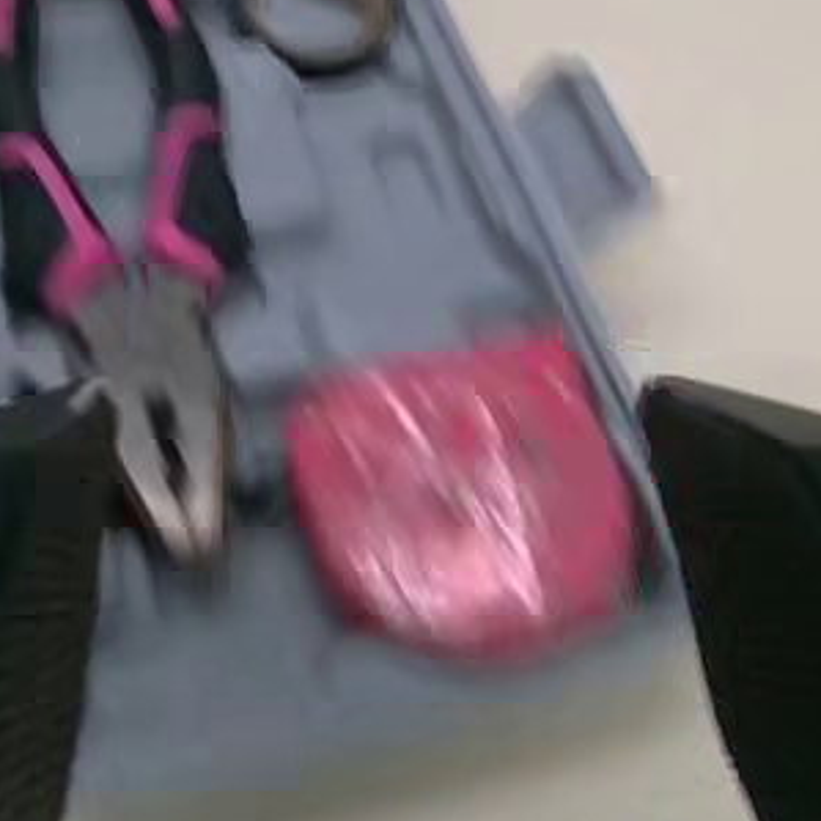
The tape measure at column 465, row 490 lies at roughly 18.5 cm from the camera.
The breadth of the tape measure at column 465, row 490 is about 5.7 cm.
